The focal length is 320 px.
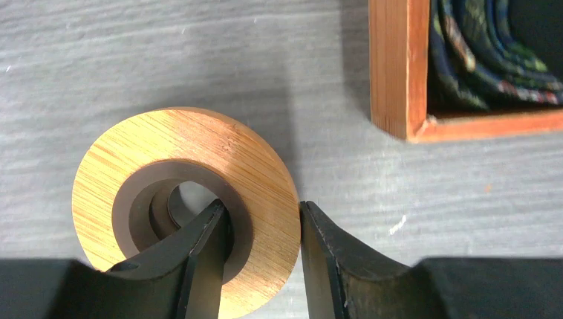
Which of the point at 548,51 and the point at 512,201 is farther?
the point at 512,201

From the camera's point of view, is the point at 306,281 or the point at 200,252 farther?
the point at 306,281

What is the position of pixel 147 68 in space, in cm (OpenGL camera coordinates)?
(-6.5, 4.4, -15.3)

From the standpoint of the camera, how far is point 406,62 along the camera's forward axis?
0.106m

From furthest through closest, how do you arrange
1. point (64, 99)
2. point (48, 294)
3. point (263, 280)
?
point (64, 99), point (263, 280), point (48, 294)

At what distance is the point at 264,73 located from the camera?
15.3 centimetres

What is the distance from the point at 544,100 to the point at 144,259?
5.04 inches

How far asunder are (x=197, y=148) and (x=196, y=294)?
0.058m

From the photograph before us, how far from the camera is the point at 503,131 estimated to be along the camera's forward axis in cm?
10.9

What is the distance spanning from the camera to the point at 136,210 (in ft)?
0.440

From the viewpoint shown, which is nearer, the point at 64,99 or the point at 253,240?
the point at 253,240

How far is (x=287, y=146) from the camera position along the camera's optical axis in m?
0.161

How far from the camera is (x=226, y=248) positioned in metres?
0.134

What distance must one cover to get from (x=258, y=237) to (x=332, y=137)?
0.062 metres

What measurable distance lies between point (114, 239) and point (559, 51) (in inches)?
6.22

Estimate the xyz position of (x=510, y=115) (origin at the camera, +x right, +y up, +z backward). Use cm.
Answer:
(7.6, 1.4, -10.9)

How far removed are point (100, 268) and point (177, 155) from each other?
0.066 metres

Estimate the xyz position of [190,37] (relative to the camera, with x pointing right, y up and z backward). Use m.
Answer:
(-0.042, 0.057, -0.149)

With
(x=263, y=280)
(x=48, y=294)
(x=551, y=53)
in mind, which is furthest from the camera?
(x=263, y=280)

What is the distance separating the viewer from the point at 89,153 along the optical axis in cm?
12.6

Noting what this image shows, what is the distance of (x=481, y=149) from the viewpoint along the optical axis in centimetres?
16.0

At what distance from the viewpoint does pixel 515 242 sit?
17.2cm

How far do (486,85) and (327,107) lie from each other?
2.64 inches
